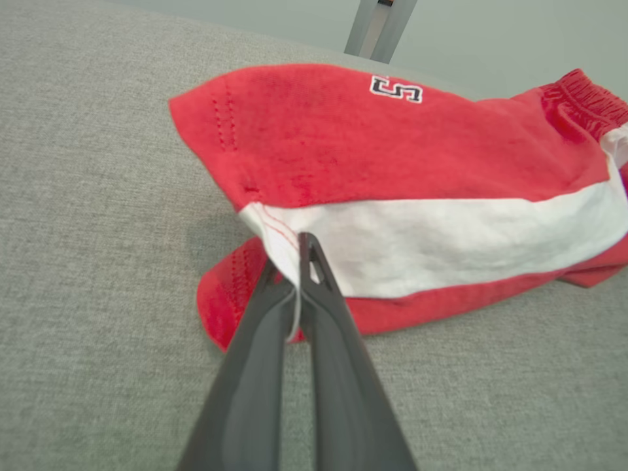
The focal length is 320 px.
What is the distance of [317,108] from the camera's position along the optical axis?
109 millimetres

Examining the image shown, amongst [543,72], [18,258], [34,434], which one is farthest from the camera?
[543,72]

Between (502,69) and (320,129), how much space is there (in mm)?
761

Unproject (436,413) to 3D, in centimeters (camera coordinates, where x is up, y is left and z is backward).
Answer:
(-6.5, -4.4, -12.0)

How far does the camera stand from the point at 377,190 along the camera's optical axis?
0.12 metres

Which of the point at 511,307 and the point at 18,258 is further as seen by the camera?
the point at 511,307

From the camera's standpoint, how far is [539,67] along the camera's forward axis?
26.98 inches

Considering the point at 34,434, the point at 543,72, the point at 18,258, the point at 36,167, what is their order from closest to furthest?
the point at 34,434
the point at 18,258
the point at 36,167
the point at 543,72

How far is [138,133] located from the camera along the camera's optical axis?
0.15 metres

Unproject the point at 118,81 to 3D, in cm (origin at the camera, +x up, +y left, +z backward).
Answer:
(9.3, 11.8, -17.7)

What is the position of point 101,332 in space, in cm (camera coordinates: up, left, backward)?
(-3.2, 7.0, -10.0)

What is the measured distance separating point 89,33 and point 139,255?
20.4 cm

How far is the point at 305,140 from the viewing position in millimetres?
107

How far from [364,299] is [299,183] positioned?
0.160 feet

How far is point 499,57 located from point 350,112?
0.73 meters

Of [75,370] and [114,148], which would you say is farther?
[114,148]

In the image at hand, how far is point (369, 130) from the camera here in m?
0.12

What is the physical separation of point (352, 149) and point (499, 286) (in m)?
0.09

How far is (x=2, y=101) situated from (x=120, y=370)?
15.7cm

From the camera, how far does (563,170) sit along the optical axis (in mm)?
158

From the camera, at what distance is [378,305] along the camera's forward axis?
122 mm

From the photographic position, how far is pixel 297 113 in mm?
106

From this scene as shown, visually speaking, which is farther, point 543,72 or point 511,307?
point 543,72
